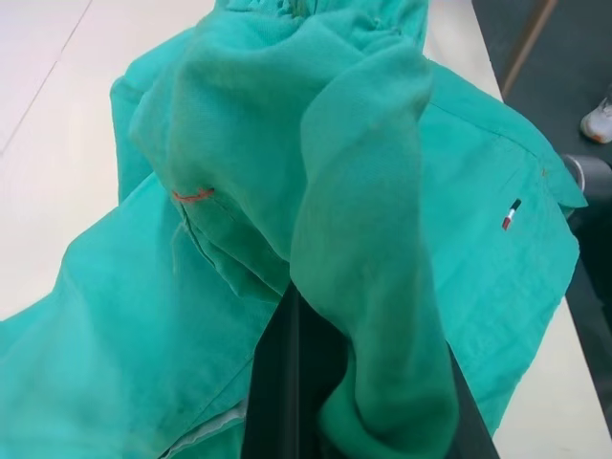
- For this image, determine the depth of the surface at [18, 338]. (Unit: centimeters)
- Looks like 15.5 centimeters.
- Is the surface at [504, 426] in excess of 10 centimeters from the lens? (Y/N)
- Y
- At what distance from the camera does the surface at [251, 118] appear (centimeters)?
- Its depth is about 7.1 centimeters.
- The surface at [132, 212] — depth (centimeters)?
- Approximately 15.9 centimeters.
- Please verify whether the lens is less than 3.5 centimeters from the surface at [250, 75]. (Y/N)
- N
